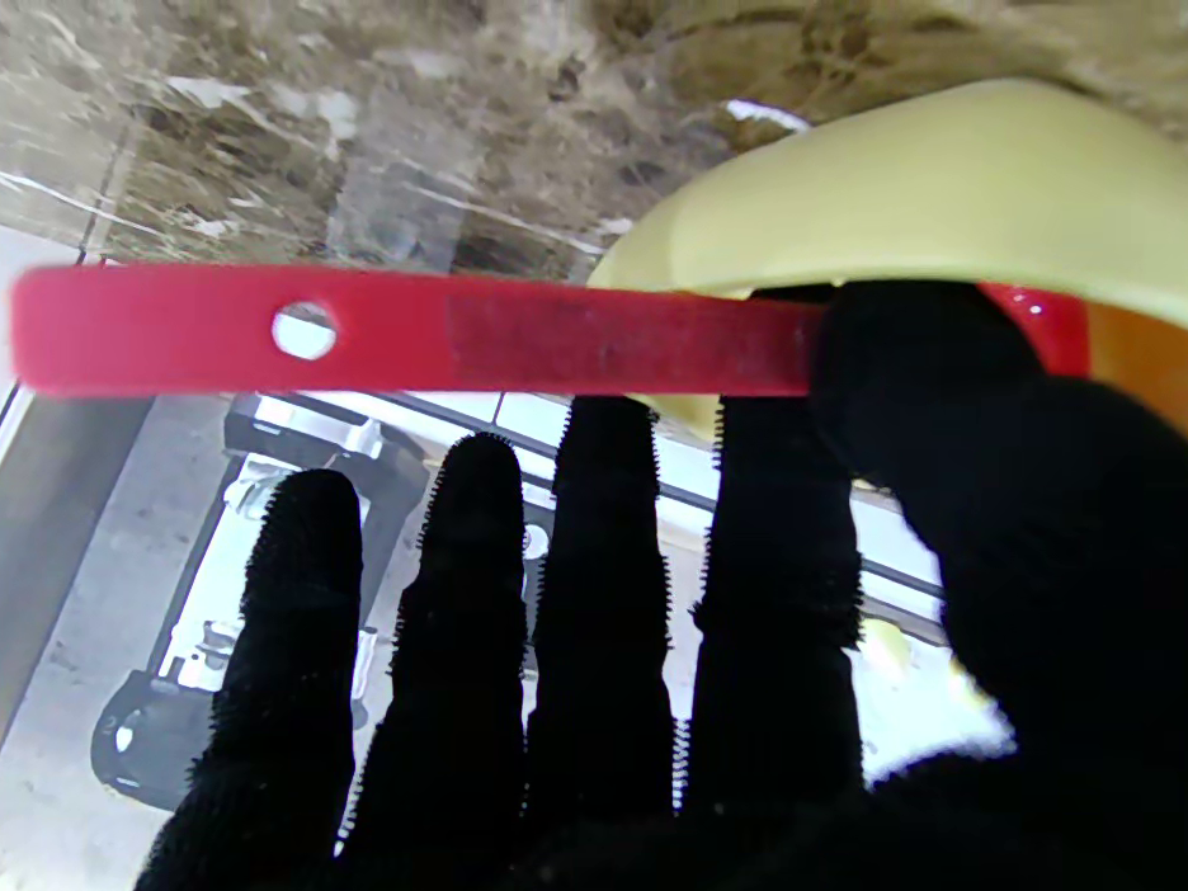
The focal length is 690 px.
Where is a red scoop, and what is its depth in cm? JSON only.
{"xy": [414, 331], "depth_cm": 7.8}
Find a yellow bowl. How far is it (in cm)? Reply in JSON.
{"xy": [946, 215], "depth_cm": 7.6}
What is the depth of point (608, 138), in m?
0.128
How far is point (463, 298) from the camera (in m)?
0.080
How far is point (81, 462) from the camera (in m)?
0.375
